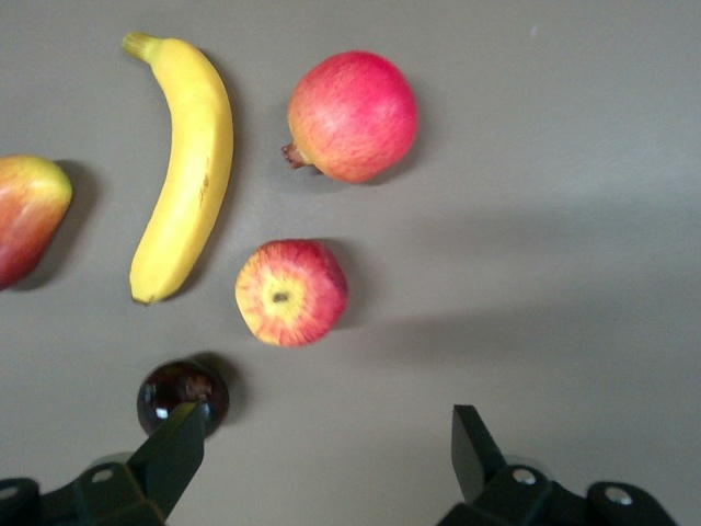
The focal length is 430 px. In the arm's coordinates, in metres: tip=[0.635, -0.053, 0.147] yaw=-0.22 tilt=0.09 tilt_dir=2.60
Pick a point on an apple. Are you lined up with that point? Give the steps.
Apple: pixel (290, 285)
Going straight down, the gripper lands at: (357, 339)
Offset right in the image: about -0.034 m
Offset up in the image: about 0.047 m
Image right, in the arm's axes = (cos(yaw), sin(yaw)) = (cos(-0.22), sin(-0.22)) = (0.976, -0.218)
Image up, in the arm's axes = (-sin(yaw), cos(yaw)) = (0.218, 0.976)
Move = offset right * image right + offset up * image up = -0.034 * (0.976, -0.218) + 0.047 * (0.218, 0.976) = (-0.023, 0.053) m
New position = tip + move = (0.635, -0.053) + (-0.023, 0.053) = (0.612, 0.000) m
Distance to move = sqrt((-0.023)^2 + 0.053^2) = 0.058 m
Lined up (within 0.02 m)? 0.058 >= 0.02, so no
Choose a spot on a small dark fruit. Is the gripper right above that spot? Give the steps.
Small dark fruit: pixel (176, 382)
Going straight down, the gripper lands at: (357, 339)
Offset right in the image: about -0.118 m
Offset up in the image: about -0.020 m
Image right, in the arm's axes = (cos(yaw), sin(yaw)) = (cos(-0.22), sin(-0.22)) = (0.976, -0.218)
Image up, in the arm's axes = (-sin(yaw), cos(yaw)) = (0.218, 0.976)
Move = offset right * image right + offset up * image up = -0.118 * (0.976, -0.218) + (-0.020) * (0.218, 0.976) = (-0.120, 0.006) m
New position = tip + move = (0.635, -0.053) + (-0.120, 0.006) = (0.515, -0.047) m
Distance to move = sqrt((-0.120)^2 + 0.006^2) = 0.120 m
Lined up (within 0.02 m)? 0.120 >= 0.02, so no
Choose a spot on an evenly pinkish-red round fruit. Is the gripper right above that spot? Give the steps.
Evenly pinkish-red round fruit: pixel (352, 109)
Going straight down, the gripper lands at: (357, 339)
Offset right in the image: about 0.005 m
Offset up in the image: about 0.144 m
Image right, in the arm's axes = (cos(yaw), sin(yaw)) = (cos(-0.22), sin(-0.22)) = (0.976, -0.218)
Image up, in the arm's axes = (-sin(yaw), cos(yaw)) = (0.218, 0.976)
Move = offset right * image right + offset up * image up = 0.005 * (0.976, -0.218) + 0.144 * (0.218, 0.976) = (0.036, 0.139) m
New position = tip + move = (0.635, -0.053) + (0.036, 0.139) = (0.671, 0.086) m
Distance to move = sqrt(0.036^2 + 0.139^2) = 0.144 m
Lined up (within 0.02 m)? 0.144 >= 0.02, so no
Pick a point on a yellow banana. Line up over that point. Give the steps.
Yellow banana: pixel (179, 229)
Going straight down, the gripper lands at: (357, 339)
Offset right in the image: about -0.116 m
Offset up in the image: about 0.082 m
Image right, in the arm's axes = (cos(yaw), sin(yaw)) = (cos(-0.22), sin(-0.22)) = (0.976, -0.218)
Image up, in the arm's axes = (-sin(yaw), cos(yaw)) = (0.218, 0.976)
Move = offset right * image right + offset up * image up = -0.116 * (0.976, -0.218) + 0.082 * (0.218, 0.976) = (-0.095, 0.105) m
New position = tip + move = (0.635, -0.053) + (-0.095, 0.105) = (0.540, 0.052) m
Distance to move = sqrt((-0.095)^2 + 0.105^2) = 0.142 m
Lined up before the move (within 0.02 m)? 0.142 >= 0.02, so no
